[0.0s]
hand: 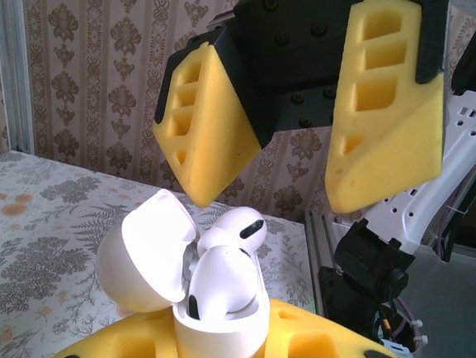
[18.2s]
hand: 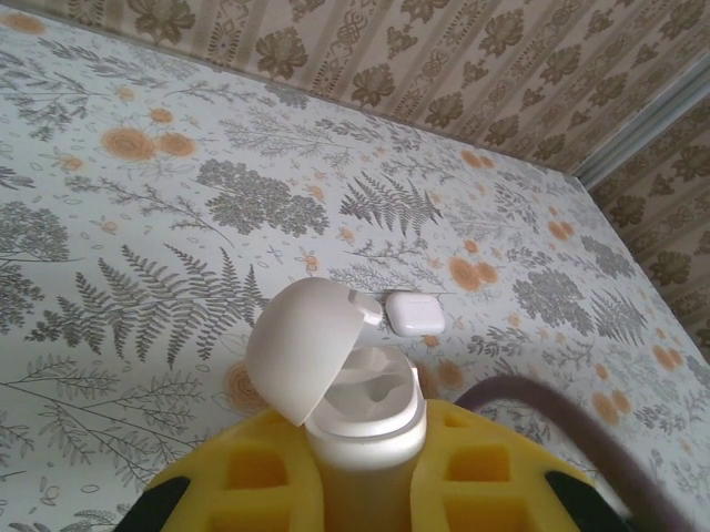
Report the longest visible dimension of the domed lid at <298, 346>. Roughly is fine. about 24 millimetres
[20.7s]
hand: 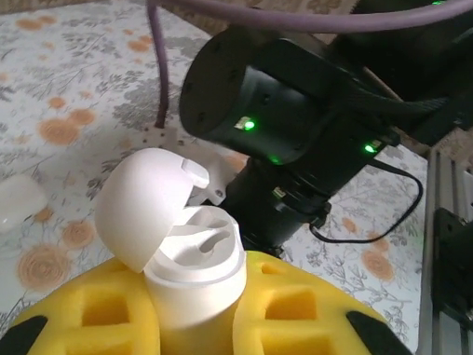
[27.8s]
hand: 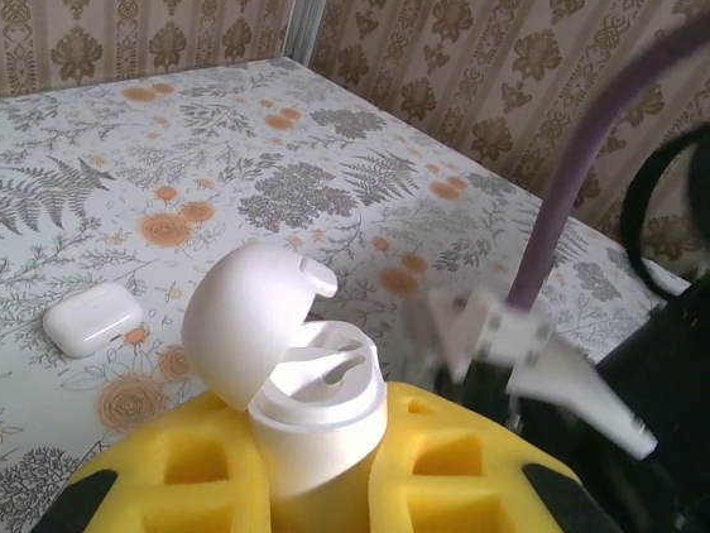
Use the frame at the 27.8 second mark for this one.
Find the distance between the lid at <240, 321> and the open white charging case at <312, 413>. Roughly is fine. about 15 millimetres
